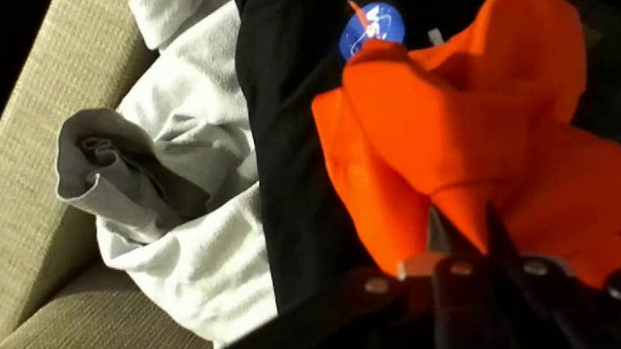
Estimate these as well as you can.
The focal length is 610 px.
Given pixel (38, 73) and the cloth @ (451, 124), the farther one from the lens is pixel (38, 73).
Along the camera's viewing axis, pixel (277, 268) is 20.5 in out.
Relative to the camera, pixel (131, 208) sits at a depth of 21.9 in.
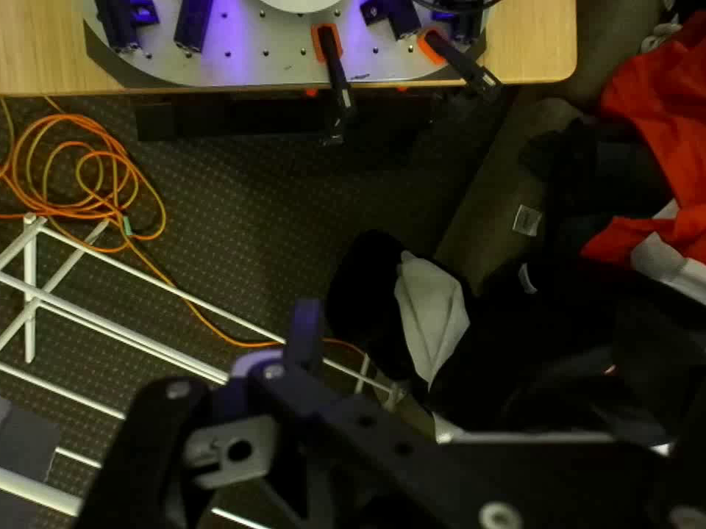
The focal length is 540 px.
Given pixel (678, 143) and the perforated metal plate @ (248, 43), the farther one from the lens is pixel (678, 143).
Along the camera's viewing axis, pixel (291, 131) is 49.5 in out.
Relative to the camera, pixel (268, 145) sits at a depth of 51.3 in.
